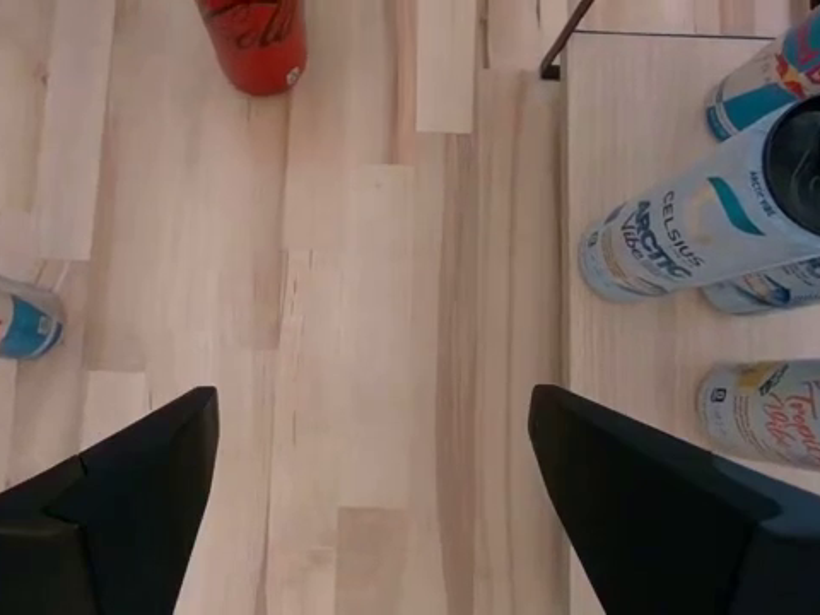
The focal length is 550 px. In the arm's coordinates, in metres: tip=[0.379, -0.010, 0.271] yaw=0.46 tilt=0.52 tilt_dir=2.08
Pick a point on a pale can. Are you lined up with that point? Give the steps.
Pale can: pixel (786, 410)
Going straight down, the gripper lands at: (356, 404)
Error right in the picture: about 0.208 m
Error up in the picture: about -0.001 m
Picture right, in the arm's axes = (cos(yaw), sin(yaw)) = (cos(0.46), sin(0.46)) = (0.896, 0.444)
Picture up, in the arm's axes = (-sin(yaw), cos(yaw)) = (-0.444, 0.896)
Move = error right * picture right + error up * picture up = 0.208 * (0.896, 0.444) + (-0.001) * (-0.444, 0.896) = (0.187, 0.091) m
Goal = tip + move = (0.379, -0.010) + (0.187, 0.091) = (0.566, 0.081) m
Length of the move = sqrt(0.187^2 + 0.091^2) = 0.208 m
Lined up (within 0.02 m)? 0.208 >= 0.02, so no
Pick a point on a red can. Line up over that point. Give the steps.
Red can: pixel (255, 26)
Going straight down, the gripper lands at: (356, 404)
Error right in the picture: about -0.063 m
Error up in the picture: about 0.223 m
Picture right, in the arm's axes = (cos(yaw), sin(yaw)) = (cos(0.46), sin(0.46)) = (0.896, 0.444)
Picture up, in the arm's axes = (-sin(yaw), cos(yaw)) = (-0.444, 0.896)
Move = error right * picture right + error up * picture up = -0.063 * (0.896, 0.444) + 0.223 * (-0.444, 0.896) = (-0.155, 0.172) m
Goal = tip + move = (0.379, -0.010) + (-0.155, 0.172) = (0.224, 0.162) m
Length of the move = sqrt((-0.155)^2 + 0.172^2) = 0.232 m
Already lined up (within 0.02 m)? 0.232 >= 0.02, so no
